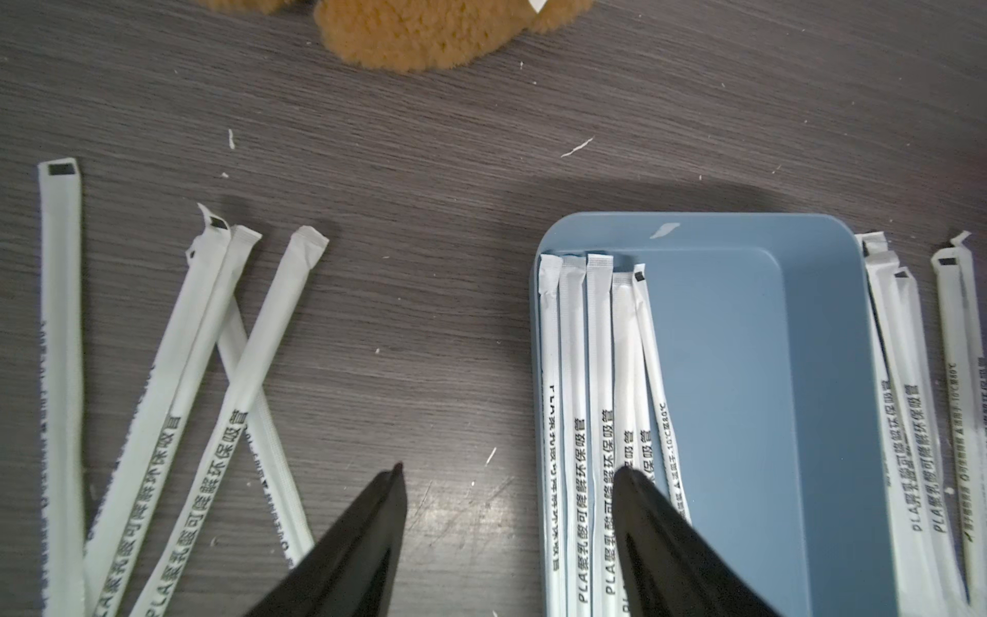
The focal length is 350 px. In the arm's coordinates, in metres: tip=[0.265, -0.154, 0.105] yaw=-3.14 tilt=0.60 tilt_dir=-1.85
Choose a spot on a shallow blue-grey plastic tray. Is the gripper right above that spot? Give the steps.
Shallow blue-grey plastic tray: at (755, 281)
Where the gripper would land: (467, 418)
Gap right in the image ≈ 0.180 m
Gap up in the image ≈ 0.073 m
Image right, in the arm's axes = (cos(yaw), sin(yaw)) = (cos(-3.14), sin(-3.14)) = (-1.000, -0.002)
Image up, in the arm's axes = (-sin(yaw), cos(yaw)) = (0.002, -1.000)
Move = gap right · image right + gap up · image up = 0.180 · (-1.000, -0.002) + 0.073 · (0.002, -1.000) = (-0.180, -0.073) m
Goal = tip + move = (0.265, -0.154) + (-0.180, -0.073) = (0.085, -0.227) m
Length of the move = √((-0.180)² + (-0.073)²) = 0.194 m
Lined up (within 0.02 m)? 0.194 ≥ 0.02, so no
